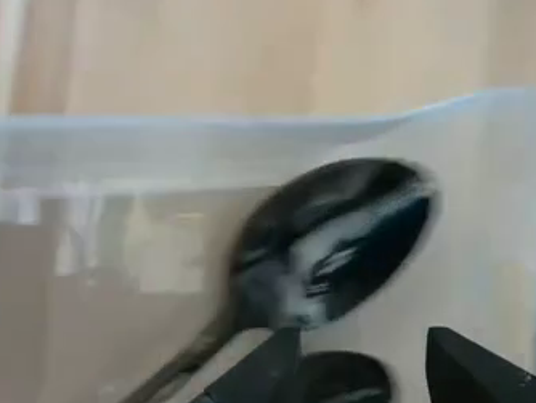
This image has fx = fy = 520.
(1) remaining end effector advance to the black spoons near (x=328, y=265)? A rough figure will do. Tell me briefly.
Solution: Around 5 centimetres forward.
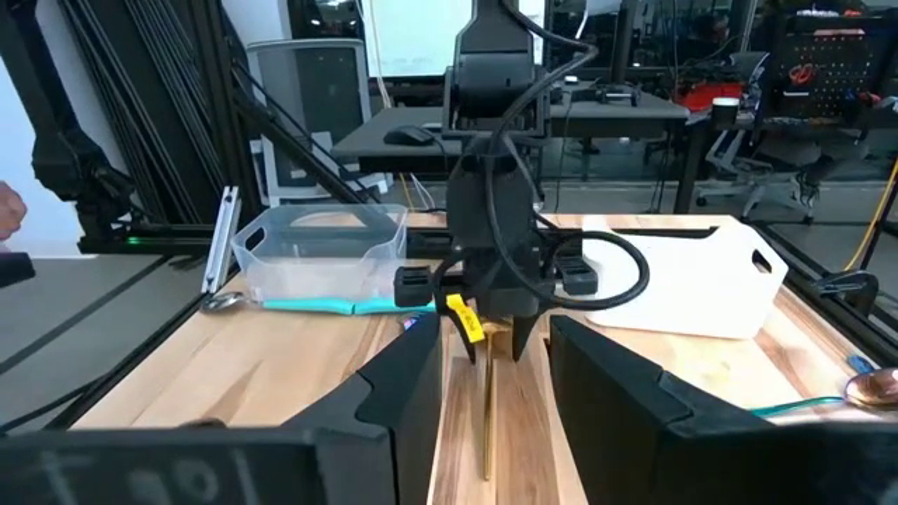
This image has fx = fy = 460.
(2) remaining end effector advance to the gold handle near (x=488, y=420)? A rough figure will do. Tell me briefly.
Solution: Around 21 centimetres forward.
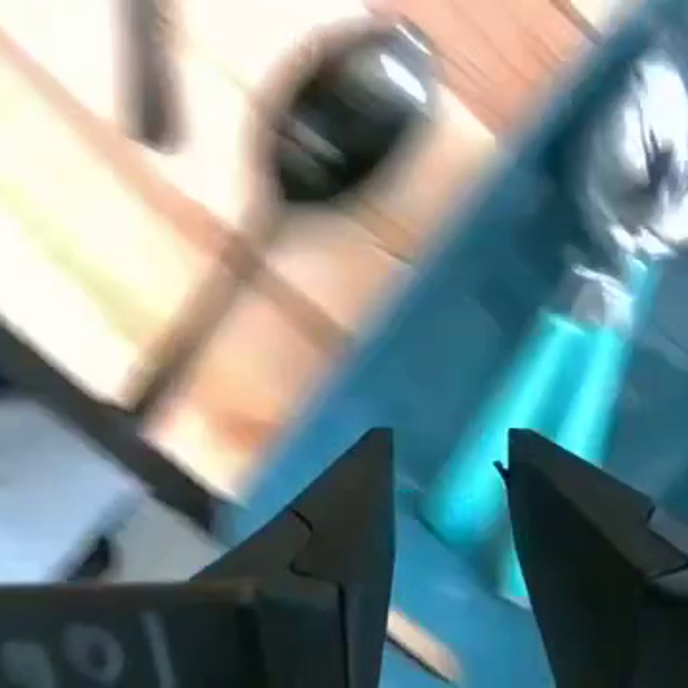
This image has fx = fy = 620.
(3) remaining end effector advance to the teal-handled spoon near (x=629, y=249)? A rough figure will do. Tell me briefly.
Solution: Around 9 centimetres forward.
